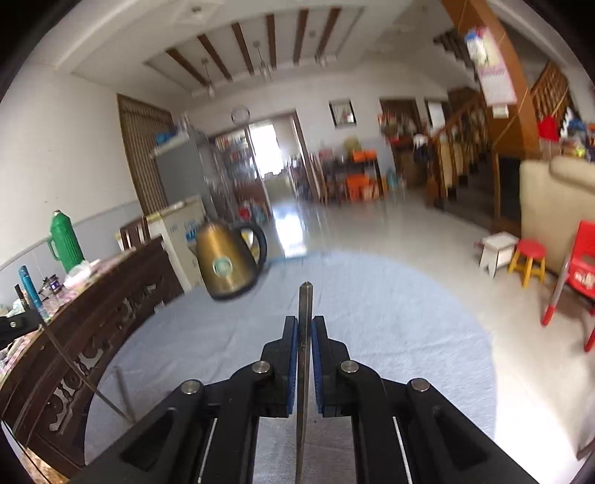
In this image, the depth of the spot at pixel (263, 266) is roughly 0.78 metres.
The 3D distance between the spot at pixel (384, 198) and the kettle near (227, 260) comes to 3.75 metres.
The direct distance between the spot at pixel (263, 266) and the spot at pixel (388, 169) works out to 4.63 metres.
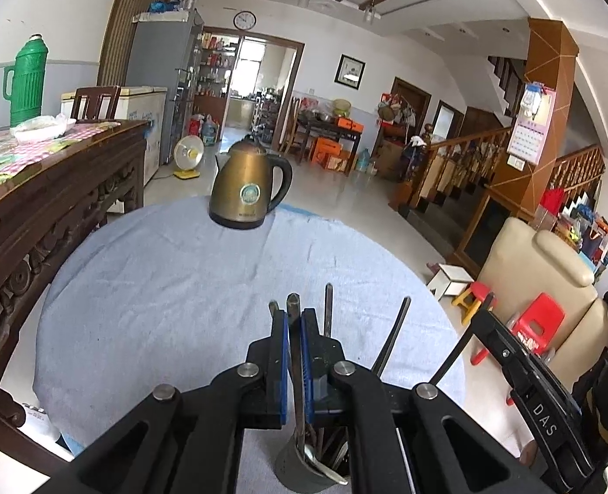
In this image, the depth of the spot at pixel (507, 259) is roughly 1.60 metres.
The 3D distance between the brass kettle near (245, 186) and the blue-grey cloth near (185, 289) comes to 0.30 metres.
The direct distance between the spot at pixel (237, 258) and the spot at pixel (273, 239) works out to 0.13 metres.
